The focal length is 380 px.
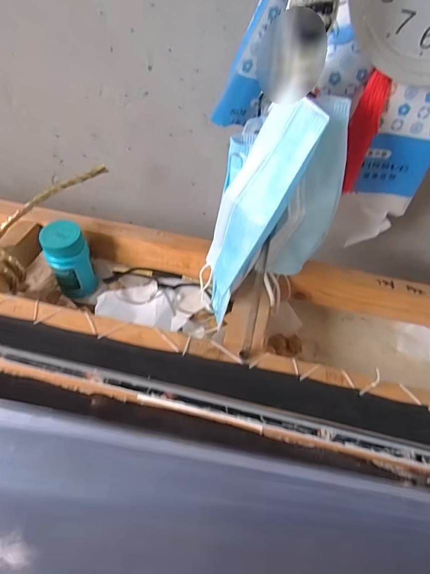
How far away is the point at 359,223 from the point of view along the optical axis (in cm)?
41.4

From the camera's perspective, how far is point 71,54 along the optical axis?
0.41 m

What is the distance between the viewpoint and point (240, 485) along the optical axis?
1.235 feet

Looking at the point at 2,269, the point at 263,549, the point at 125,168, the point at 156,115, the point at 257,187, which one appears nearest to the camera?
the point at 257,187

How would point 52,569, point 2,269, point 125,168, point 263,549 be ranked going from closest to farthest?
point 52,569 → point 263,549 → point 2,269 → point 125,168

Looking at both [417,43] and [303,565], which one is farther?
[303,565]

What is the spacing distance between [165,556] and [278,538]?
106 millimetres

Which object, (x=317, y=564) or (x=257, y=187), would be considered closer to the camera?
(x=257, y=187)

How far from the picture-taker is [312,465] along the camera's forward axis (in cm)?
36.5

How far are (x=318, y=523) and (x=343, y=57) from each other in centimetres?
40.3

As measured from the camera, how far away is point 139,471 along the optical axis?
37.3cm

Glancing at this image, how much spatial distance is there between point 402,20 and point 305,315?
30.0cm

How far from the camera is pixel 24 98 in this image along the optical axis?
0.46 m

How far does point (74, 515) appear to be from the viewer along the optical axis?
0.34 metres

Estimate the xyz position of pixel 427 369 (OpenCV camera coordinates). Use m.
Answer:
(0.244, 0.094, 0.435)

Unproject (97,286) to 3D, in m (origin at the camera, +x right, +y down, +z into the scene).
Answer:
(-0.149, -0.001, 0.480)

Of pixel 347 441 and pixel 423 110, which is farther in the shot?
pixel 347 441

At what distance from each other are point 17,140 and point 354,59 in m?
0.42

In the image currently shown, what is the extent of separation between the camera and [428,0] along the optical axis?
0.902 ft

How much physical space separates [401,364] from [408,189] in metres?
0.20

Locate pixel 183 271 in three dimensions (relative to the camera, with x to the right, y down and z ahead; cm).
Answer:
(-3.8, -1.9, 45.9)

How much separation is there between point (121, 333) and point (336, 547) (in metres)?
0.26

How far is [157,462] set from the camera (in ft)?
1.25
